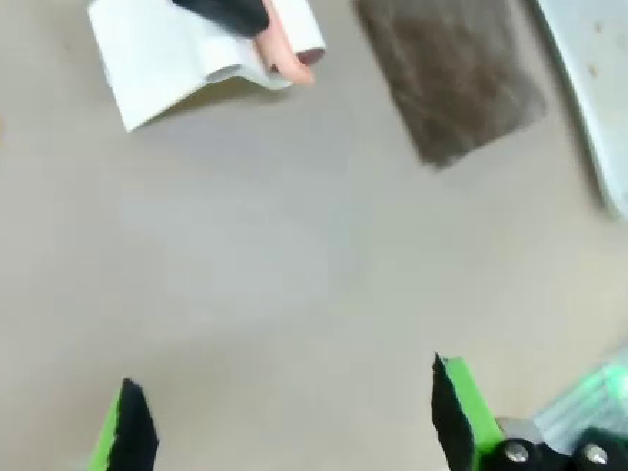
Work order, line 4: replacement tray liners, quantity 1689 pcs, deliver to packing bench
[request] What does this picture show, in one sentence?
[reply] It shows a blurry view from above of a light surface with a curled white sheet, a flat brown item and the edge of a tray, seen past your black and green gripper fingers.
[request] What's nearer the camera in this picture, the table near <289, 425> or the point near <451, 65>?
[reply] the table
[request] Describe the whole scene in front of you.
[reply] You are looking down at a plain, light grey-beige surface, with black and green gripper fingers at the bottom of the view. At the top, a curled white sheet lies near a dark object and what looks like a finger, with a brown rectangular item to its right. A pale tray sits at the right edge, and something clear with a green glow is in the lower right corner.
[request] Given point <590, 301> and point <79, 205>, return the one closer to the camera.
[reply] point <79, 205>
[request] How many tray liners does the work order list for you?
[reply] 1689 pcs
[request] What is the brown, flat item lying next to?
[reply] It is lying next to a pale metal-looking tray on its right.
